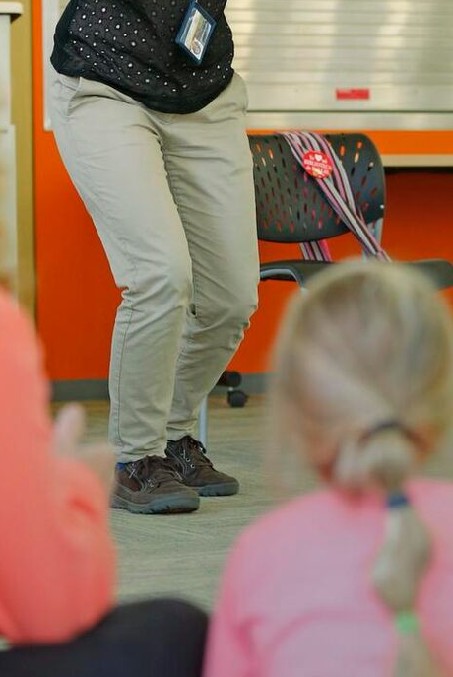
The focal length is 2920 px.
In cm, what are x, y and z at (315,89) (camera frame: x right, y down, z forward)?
(31, -86, 1010)

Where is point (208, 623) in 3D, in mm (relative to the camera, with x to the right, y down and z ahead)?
(-15, 236, 2427)

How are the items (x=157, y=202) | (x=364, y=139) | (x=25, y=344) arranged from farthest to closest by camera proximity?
(x=364, y=139) > (x=157, y=202) > (x=25, y=344)

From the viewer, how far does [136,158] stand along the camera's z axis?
5.62m

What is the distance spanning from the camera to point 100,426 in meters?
8.58

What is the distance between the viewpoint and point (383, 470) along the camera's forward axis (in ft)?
6.60

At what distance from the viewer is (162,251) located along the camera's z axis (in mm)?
5569

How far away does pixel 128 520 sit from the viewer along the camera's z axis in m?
5.60

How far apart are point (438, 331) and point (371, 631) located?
22 cm

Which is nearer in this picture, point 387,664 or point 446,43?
point 387,664

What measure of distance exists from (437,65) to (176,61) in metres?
4.60

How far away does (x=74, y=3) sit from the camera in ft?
19.1

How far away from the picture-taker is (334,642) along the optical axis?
6.68ft

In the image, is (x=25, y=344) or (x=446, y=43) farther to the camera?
(x=446, y=43)

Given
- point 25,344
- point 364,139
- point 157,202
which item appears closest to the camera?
point 25,344

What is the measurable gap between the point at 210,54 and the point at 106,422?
10.1 feet

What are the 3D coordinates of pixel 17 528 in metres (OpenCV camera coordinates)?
(-0.14, 0.13, 2.01)

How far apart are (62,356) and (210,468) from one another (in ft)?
11.7

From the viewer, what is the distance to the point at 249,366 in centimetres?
1015

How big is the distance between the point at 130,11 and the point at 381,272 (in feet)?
12.1

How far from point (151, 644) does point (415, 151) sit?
8019 millimetres

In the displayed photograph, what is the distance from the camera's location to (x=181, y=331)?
5.78 meters

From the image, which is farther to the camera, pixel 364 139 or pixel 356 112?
pixel 356 112
